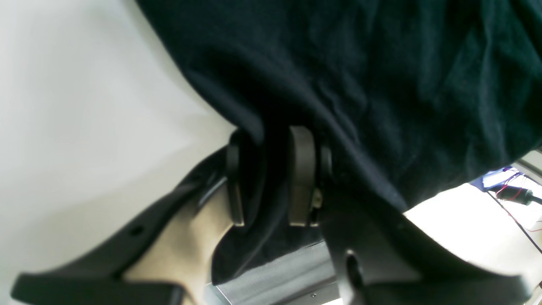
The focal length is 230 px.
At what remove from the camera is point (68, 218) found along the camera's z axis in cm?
12.3

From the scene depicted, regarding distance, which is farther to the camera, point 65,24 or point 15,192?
point 15,192

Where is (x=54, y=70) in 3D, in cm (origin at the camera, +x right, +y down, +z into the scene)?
(-8.6, -3.3, 8.8)

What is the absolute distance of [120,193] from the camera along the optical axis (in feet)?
0.383

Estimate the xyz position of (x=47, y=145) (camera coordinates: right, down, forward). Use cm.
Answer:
(-10.3, -0.4, 10.2)

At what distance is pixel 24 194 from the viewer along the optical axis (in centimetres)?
11.4

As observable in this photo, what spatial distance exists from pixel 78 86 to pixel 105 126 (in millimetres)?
18

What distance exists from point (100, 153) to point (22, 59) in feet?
0.144

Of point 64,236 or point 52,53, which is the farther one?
point 64,236

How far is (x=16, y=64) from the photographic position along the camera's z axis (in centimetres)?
8.6

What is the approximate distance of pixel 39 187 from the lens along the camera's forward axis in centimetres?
11.3

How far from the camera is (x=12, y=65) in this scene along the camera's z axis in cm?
8.6

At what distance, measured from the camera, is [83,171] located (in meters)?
0.110

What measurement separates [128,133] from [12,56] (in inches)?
1.87

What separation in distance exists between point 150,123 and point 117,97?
0.016 m

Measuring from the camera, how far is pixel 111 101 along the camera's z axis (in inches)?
3.79

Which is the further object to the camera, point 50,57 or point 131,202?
point 131,202

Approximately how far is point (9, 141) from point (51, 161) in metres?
0.018

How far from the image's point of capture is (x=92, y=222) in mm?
125

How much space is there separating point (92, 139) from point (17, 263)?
113 millimetres

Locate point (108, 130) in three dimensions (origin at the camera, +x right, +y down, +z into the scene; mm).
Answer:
(-74, -11, 101)
